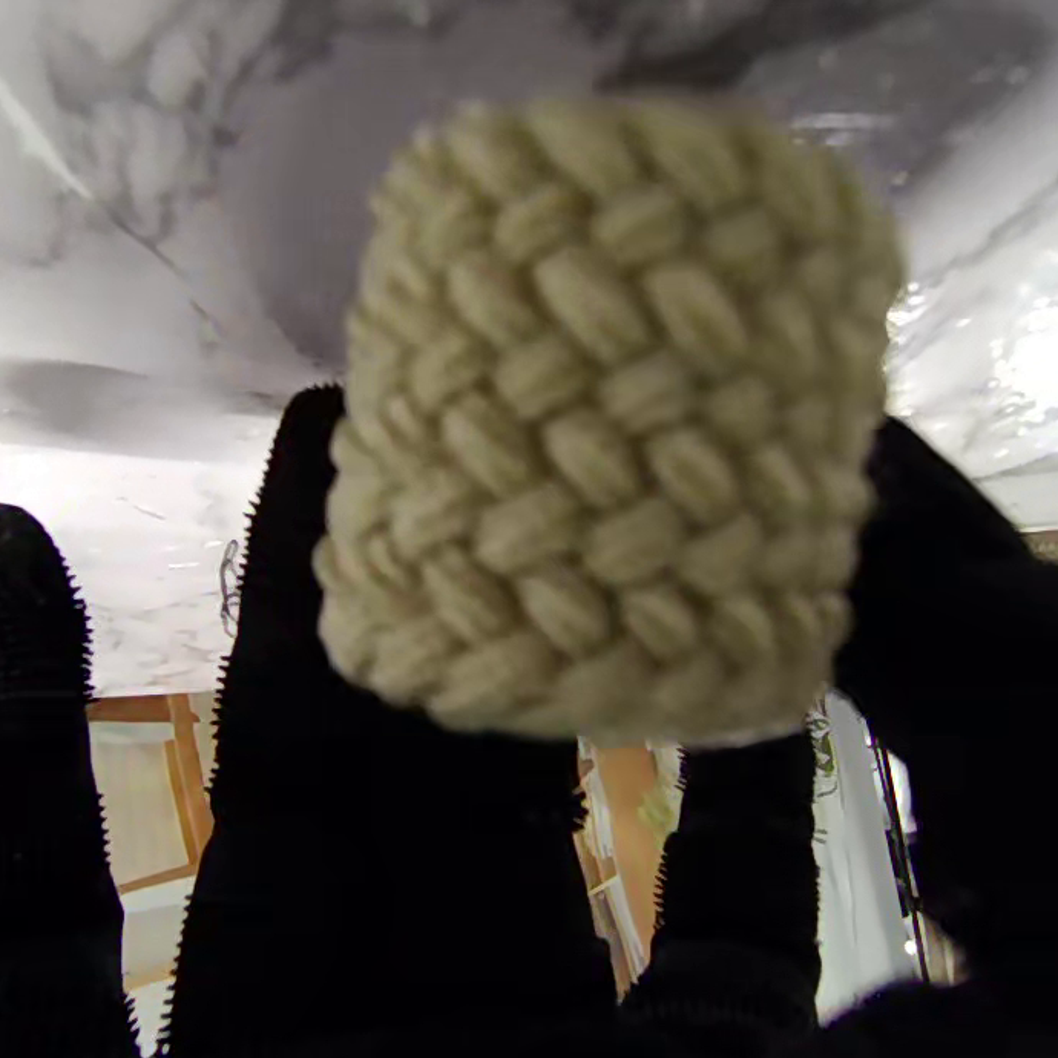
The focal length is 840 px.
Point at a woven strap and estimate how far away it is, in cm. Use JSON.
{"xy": [601, 500], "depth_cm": 6.3}
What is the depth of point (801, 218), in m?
0.063
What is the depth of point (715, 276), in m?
0.062
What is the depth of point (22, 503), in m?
0.149
